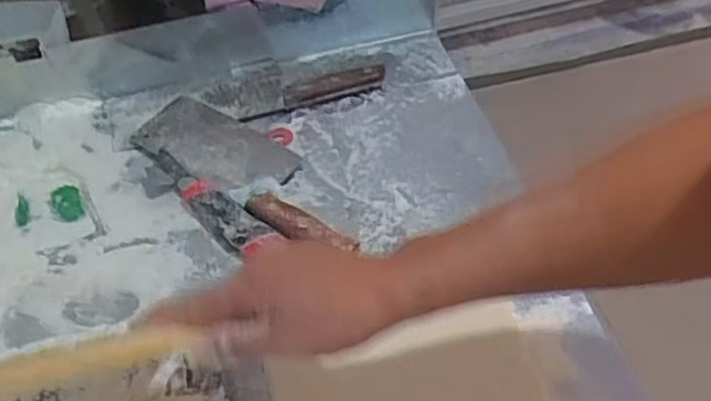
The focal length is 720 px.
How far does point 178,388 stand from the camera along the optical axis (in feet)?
1.93

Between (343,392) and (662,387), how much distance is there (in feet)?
3.82

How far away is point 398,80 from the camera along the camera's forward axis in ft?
2.95

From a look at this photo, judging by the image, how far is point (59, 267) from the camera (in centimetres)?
72.8

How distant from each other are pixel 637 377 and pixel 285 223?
3.625 ft

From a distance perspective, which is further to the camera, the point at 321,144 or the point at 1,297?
the point at 321,144

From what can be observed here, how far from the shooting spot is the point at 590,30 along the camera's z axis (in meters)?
2.47

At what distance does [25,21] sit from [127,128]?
0.542ft

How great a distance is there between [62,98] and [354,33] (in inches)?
14.52

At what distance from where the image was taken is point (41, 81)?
2.795ft

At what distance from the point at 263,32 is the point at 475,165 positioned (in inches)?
12.17

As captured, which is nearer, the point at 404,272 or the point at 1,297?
the point at 404,272

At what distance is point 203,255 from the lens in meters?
0.73

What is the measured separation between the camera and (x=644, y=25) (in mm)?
2440

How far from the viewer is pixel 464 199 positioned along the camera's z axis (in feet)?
2.53

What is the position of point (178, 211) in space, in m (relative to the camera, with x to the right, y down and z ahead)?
(-0.187, 0.012, 0.761)

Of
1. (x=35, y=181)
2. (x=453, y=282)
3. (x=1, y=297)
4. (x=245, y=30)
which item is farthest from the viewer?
(x=245, y=30)

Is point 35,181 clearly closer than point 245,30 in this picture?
Yes

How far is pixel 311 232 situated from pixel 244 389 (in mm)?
170

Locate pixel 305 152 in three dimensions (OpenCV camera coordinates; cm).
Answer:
(-5.7, -5.4, 81.7)

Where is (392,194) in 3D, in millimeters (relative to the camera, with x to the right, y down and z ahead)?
(39, -6, 772)

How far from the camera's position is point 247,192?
0.76 meters

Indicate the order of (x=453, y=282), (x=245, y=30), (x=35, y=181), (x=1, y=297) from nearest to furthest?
(x=453, y=282) → (x=1, y=297) → (x=35, y=181) → (x=245, y=30)
